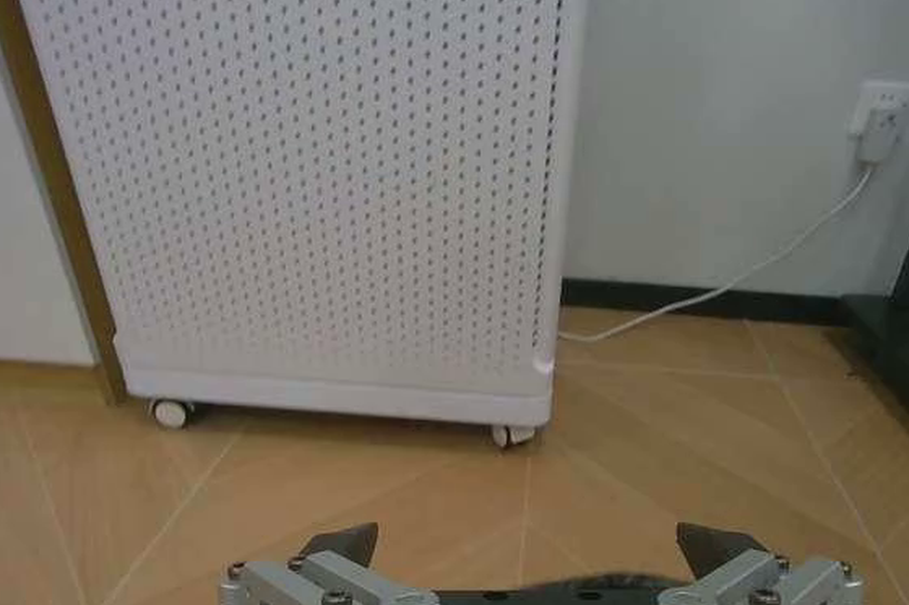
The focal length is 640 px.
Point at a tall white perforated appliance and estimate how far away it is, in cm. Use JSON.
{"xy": [322, 175], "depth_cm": 67.8}
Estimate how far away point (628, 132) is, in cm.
112.2
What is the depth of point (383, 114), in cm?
64.1
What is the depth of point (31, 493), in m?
0.76
